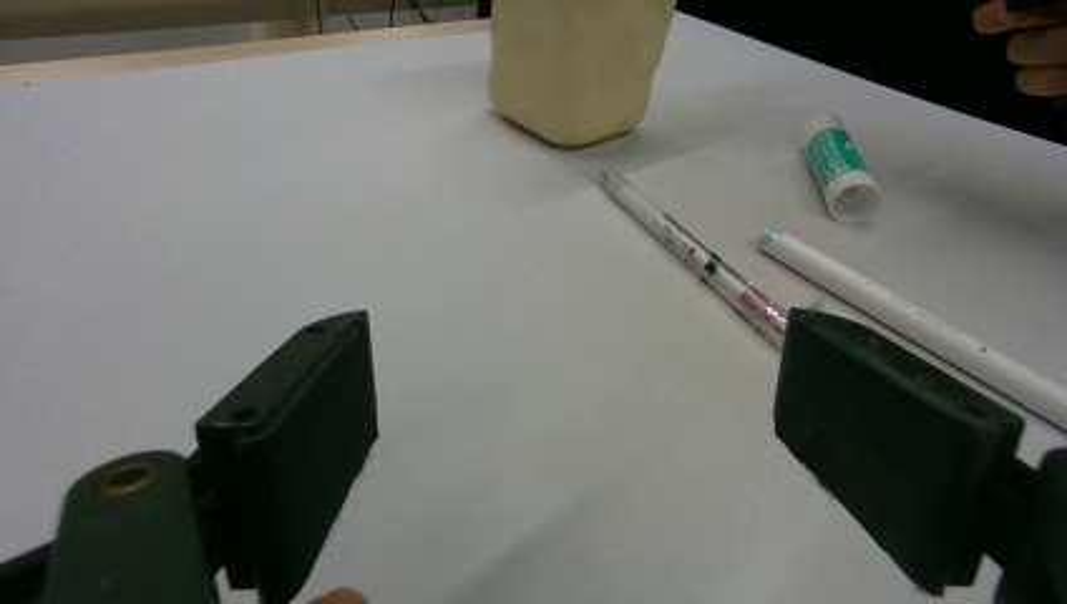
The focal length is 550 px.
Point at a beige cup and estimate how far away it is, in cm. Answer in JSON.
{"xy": [575, 46], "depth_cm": 28.0}
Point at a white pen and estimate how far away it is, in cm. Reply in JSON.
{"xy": [766, 313], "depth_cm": 22.2}
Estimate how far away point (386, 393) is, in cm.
17.8
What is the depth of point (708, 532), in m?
0.15
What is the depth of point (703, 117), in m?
0.40
